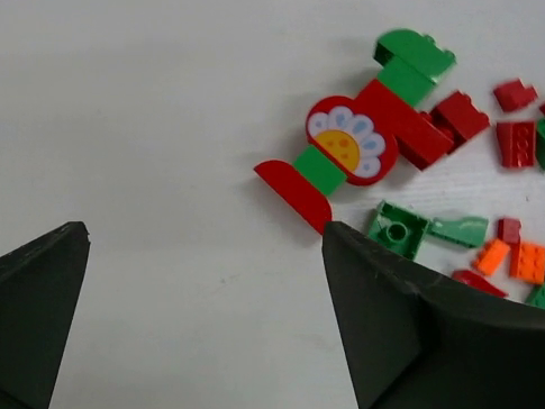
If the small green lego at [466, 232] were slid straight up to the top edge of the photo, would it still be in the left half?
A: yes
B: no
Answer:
B
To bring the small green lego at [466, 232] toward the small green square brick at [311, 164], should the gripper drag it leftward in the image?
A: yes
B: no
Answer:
A
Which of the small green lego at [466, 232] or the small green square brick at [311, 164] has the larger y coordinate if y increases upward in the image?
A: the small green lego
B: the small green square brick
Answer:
B
